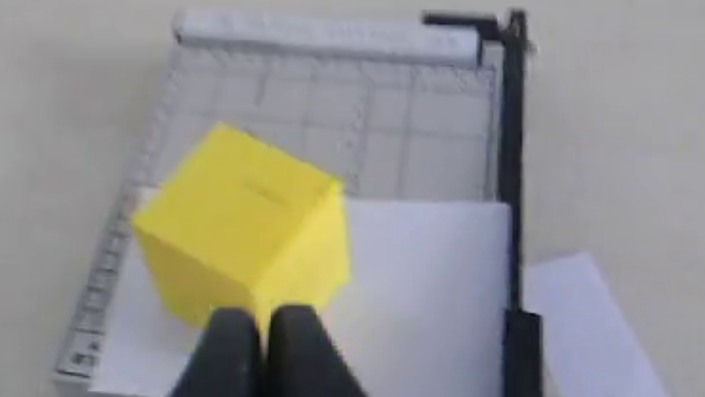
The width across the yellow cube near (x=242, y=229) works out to 3 in.
